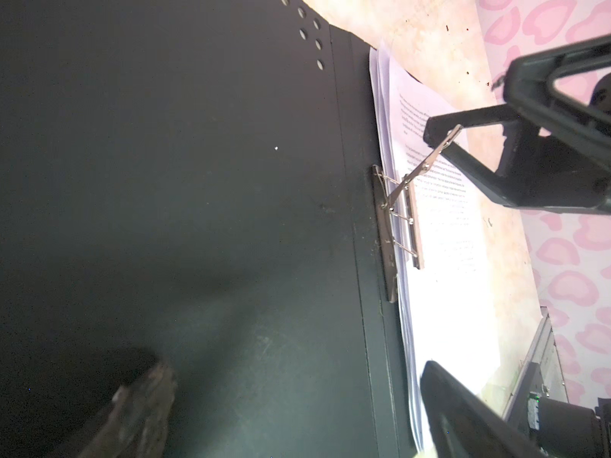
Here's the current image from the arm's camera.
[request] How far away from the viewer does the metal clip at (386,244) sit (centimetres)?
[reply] 19.9 centimeters
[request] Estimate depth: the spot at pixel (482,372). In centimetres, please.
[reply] 29.9 centimeters
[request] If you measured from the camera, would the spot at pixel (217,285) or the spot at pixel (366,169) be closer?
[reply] the spot at pixel (217,285)
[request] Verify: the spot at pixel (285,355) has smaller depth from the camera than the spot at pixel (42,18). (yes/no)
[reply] no
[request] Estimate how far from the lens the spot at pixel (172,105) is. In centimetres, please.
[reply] 11.0 centimeters
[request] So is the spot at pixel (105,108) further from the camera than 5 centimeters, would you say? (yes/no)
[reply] yes
